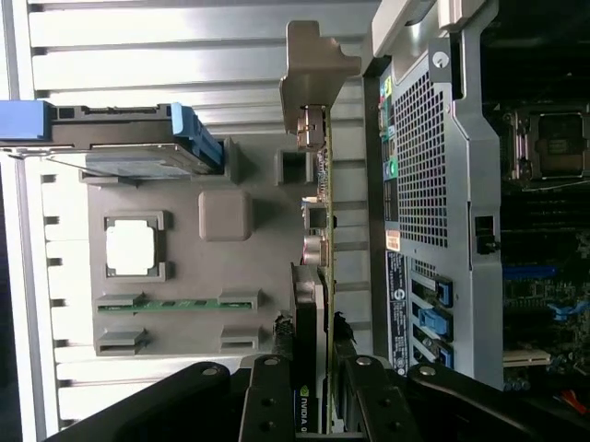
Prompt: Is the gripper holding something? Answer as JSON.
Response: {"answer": "yes"}

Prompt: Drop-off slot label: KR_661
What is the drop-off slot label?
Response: The drop-off slot label is KR_661.

Prompt: Looking at this photo, what's the depth of the spot at (x=377, y=212)? Answer in a sentence.
Response: That's 33.5 centimetres.

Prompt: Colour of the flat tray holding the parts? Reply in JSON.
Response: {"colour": "grey"}

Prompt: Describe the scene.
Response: A black gripper holds a graphics card upright over a grey tray of computer parts, which include a drive with blue ends and a thin green stick. To the right is an open computer case with a metal grille and a dark interior. Pale ridged metal panels lie beneath the tray.

Prompt: How far does the spot at (x=97, y=378) sit from the spot at (x=377, y=212)? Tell me briefly.
Response: About 31.3 centimetres, straight-line.

Prompt: Taking depth into account, what's the distance between the gpu located at (x=321, y=248) and the open computer case located at (x=434, y=166)? Tell me briefly.
Response: About 11.3 centimetres, straight-line.

Prompt: Need depth of the gpu located at (x=321, y=248) from the camera. Answer in a sentence.
Response: I'd estimate 15.5 centimetres.

